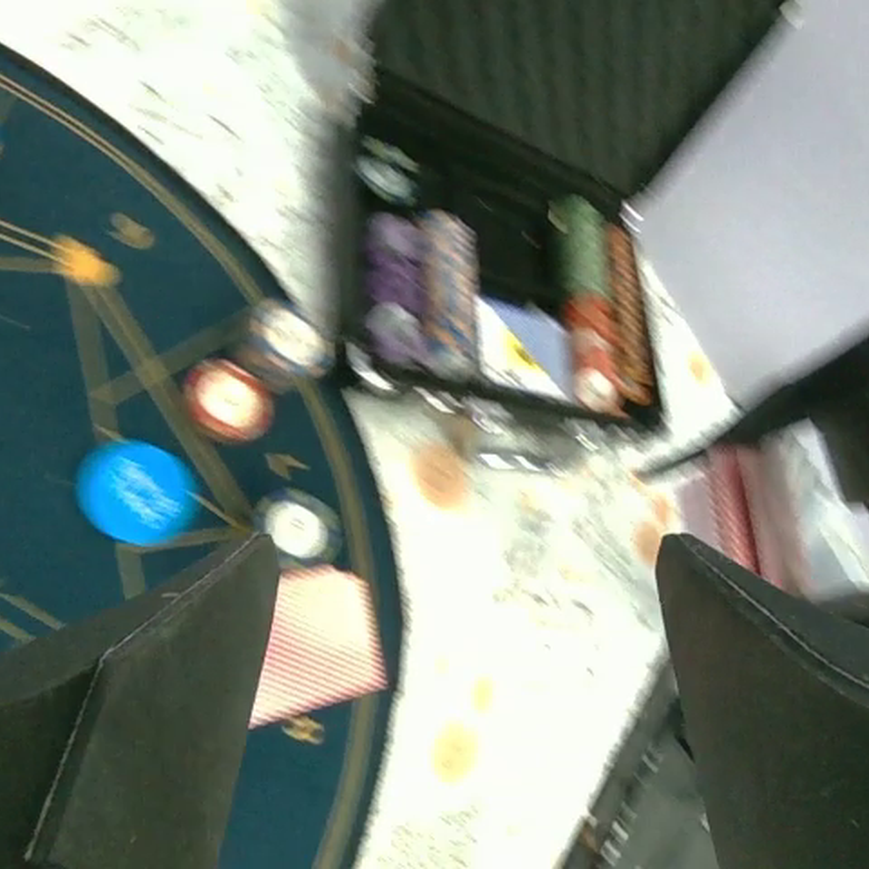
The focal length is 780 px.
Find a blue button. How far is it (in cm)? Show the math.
Location: (134, 478)
Endpoints: (78, 494), (196, 494)
Size in pixels = 196 − 78 = 118 px
Physical size ≈ 5.4 cm
Distance = focal length × physical size / size in pixels = 780 × 5.4 / 118 = 35.7 cm
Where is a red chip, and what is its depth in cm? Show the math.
Location: (230, 402)
Endpoints: (193, 367), (259, 434)
Size in pixels = √((259 − 193)² + (434 − 367)²) = 94 px
Physical size ≈ 5.0 cm
Distance = focal length × physical size / size in pixels = 780 × 5.0 / 94 = 41.5 cm
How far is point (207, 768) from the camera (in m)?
0.109
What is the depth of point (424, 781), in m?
0.450
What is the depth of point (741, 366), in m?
0.830
